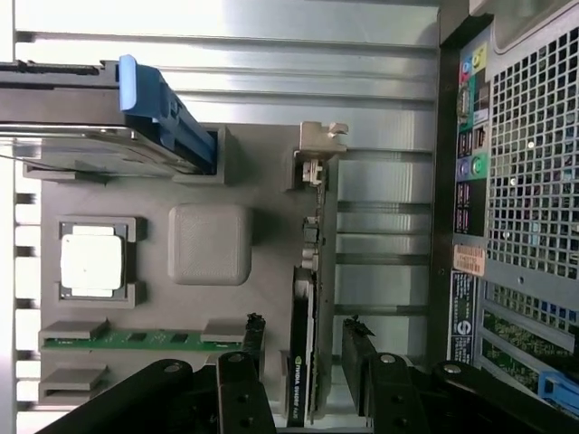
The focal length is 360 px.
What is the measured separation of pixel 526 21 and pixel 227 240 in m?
0.206

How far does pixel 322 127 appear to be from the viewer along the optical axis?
0.145 meters

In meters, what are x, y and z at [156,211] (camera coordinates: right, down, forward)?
(-0.097, -0.007, 0.263)

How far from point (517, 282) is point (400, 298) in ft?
0.319

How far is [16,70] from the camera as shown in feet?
0.371

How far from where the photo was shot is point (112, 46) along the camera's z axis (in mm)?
266

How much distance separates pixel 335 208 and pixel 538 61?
0.147m

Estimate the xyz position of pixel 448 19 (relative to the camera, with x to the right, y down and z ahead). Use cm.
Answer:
(11.1, -14.0, 24.5)

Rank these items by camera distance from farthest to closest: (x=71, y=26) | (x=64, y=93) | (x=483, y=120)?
(x=71, y=26) → (x=483, y=120) → (x=64, y=93)

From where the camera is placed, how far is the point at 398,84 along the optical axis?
271mm

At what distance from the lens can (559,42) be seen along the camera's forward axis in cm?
16.5

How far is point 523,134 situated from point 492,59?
2.31 inches

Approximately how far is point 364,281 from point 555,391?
13.9 cm

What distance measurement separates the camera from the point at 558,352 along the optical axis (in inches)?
6.54

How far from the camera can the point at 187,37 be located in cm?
26.7

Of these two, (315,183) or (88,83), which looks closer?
(88,83)

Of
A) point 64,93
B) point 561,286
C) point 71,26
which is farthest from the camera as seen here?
point 71,26

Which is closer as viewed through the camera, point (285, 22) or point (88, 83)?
point (88, 83)

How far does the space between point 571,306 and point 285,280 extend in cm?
17.0

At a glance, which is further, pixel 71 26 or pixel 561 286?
pixel 71 26

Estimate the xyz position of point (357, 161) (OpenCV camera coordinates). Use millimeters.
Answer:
(53, -46, 273)

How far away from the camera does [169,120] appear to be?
0.131 metres

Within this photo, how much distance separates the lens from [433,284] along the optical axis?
262 mm
